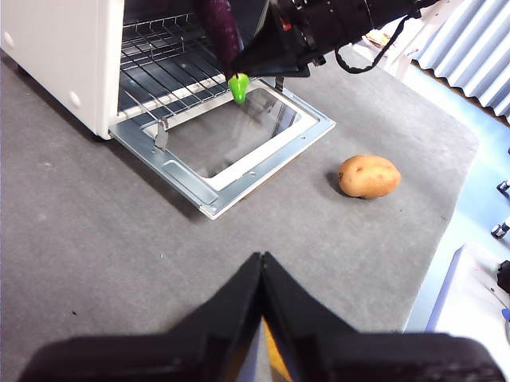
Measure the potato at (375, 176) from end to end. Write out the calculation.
Real span ≈ 8.9 cm
Endpoints: (339, 176), (400, 176)
Span in the image = 400 − 339 = 61 px
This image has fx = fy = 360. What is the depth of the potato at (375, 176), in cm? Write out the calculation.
Depth = focal length × real span ÷ span in the image = 360 × 8.9 ÷ 61 = 52.5 cm
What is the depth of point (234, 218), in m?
0.436
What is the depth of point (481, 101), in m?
2.988
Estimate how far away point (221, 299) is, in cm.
9.4
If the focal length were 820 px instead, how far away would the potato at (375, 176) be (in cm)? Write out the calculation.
Depth = focal length × real span ÷ span in the image = 820 × 8.9 ÷ 61 = 119.6 cm
